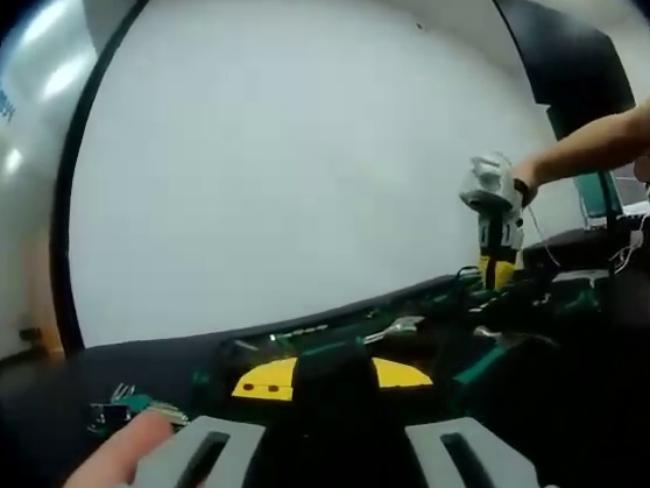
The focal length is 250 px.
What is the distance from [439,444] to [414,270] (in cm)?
77.8

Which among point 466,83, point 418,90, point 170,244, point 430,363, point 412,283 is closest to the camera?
point 430,363

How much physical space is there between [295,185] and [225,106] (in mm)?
342

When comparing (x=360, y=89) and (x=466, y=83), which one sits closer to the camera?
(x=360, y=89)

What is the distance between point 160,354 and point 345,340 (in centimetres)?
35.3

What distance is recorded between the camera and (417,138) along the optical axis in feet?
2.82

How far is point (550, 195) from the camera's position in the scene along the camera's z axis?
1296 millimetres

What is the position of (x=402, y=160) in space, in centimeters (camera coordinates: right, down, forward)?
(27.2, -30.2, 81.6)

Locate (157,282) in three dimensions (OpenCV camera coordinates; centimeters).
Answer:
(-42.3, 9.2, 51.4)

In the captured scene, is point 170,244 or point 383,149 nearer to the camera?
point 170,244

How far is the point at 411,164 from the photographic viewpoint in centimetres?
82.9

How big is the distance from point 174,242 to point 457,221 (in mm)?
971

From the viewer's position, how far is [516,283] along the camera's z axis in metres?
0.33

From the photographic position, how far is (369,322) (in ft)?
1.09

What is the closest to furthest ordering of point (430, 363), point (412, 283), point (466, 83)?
1. point (430, 363)
2. point (412, 283)
3. point (466, 83)

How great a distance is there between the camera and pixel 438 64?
102.8 centimetres

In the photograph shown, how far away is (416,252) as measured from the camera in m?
0.79

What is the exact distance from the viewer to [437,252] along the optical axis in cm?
82.5

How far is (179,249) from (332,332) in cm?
45.4

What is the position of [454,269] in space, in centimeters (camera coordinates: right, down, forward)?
(49.7, 9.6, 85.2)

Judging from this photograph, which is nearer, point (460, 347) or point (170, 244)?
point (460, 347)

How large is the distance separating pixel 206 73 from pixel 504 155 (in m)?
1.53

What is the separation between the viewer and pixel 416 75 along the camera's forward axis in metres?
0.93
